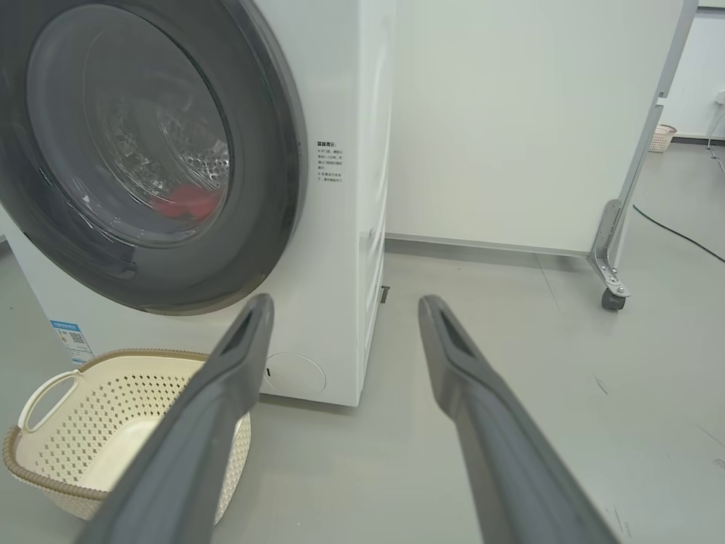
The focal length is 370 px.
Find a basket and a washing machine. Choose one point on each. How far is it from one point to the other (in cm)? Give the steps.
Basket: pixel (68, 455), depth ~ 52.5 cm
Washing machine: pixel (175, 119), depth ~ 49.7 cm
Offset across the image ~ 49.6 cm
Depth offset = 52.5 - 49.7 = 2.8 cm
Distance = sqrt(offset across the image**2 + depth offset**2) = sqrt(49.6**2 + 2.8**2) = 49.7 cm
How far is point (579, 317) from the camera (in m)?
0.875
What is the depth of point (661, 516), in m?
0.496
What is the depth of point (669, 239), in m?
1.196
